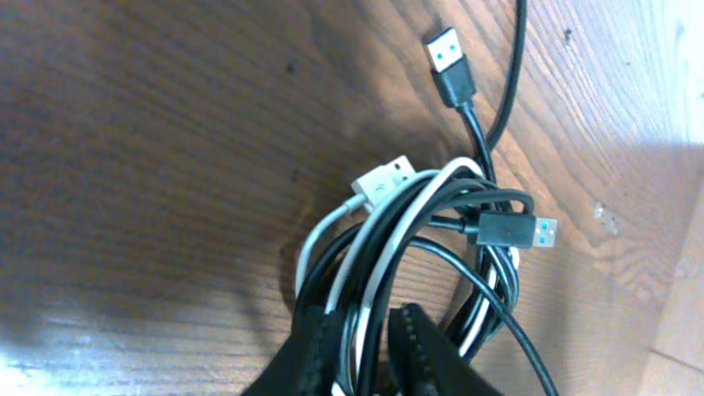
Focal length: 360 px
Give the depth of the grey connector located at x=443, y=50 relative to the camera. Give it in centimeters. about 14.0 cm
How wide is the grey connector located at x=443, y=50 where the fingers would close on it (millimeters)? about 14 mm
